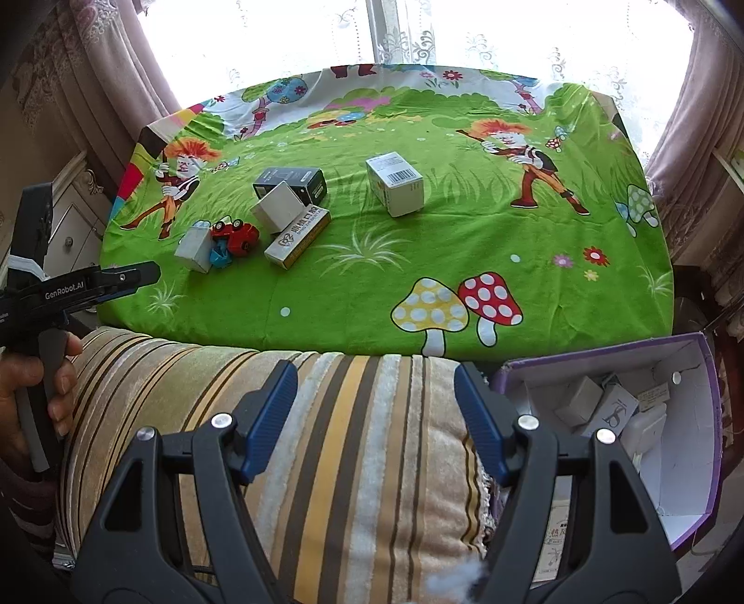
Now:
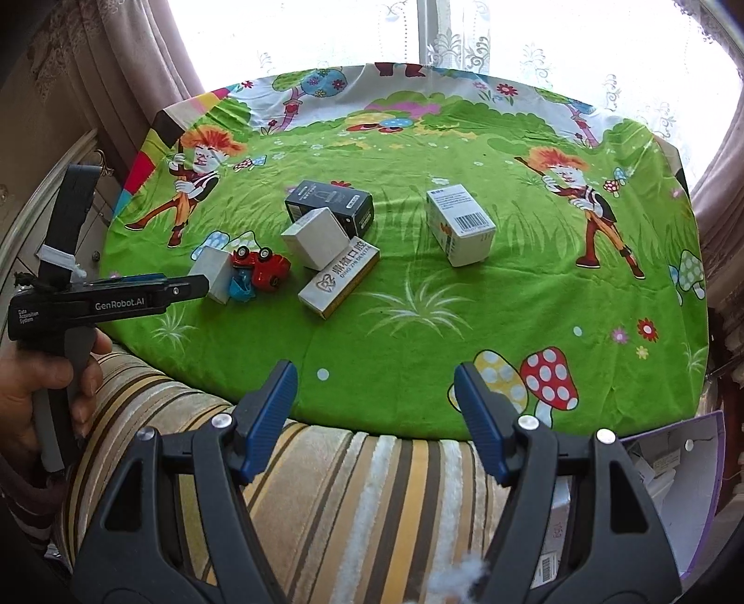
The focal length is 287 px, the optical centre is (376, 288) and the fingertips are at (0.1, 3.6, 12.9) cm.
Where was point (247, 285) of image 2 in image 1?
[224, 252]
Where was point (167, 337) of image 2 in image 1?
[159, 308]
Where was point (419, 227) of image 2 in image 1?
[365, 193]
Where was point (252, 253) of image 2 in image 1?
[227, 225]
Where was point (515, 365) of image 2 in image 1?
[452, 288]
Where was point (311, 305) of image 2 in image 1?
[274, 258]
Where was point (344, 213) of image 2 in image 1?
[299, 185]
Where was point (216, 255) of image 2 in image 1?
[198, 232]
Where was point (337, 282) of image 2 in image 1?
[295, 238]
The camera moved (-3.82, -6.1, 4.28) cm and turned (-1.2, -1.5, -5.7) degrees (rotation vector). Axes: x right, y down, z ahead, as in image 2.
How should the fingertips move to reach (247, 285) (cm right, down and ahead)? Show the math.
In image 1: (224, 252)
Lens distortion: too large to triangulate
Estimated depth ≈ 25.4 cm
Right of the camera ≈ -12.3 cm
Down from the camera ≈ -0.3 cm
Offset = (right, down, depth) - fingertips = (-12.3, -0.3, 25.4) - (0.1, 3.6, 12.9) = (-12.4, -3.9, 12.5) cm
If I closed now, would that point be between the fingertips? no
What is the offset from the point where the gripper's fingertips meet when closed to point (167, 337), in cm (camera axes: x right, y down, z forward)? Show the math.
In image 1: (159, 308)
Lens distortion: too large to triangulate
Estimated depth ≈ 24.8 cm
Right of the camera ≈ -22.8 cm
Down from the camera ≈ 5.3 cm
Offset = (right, down, depth) - fingertips = (-22.8, 5.3, 24.8) - (0.1, 3.6, 12.9) = (-22.9, 1.7, 11.9) cm
If I closed now, would that point be between the fingertips? no
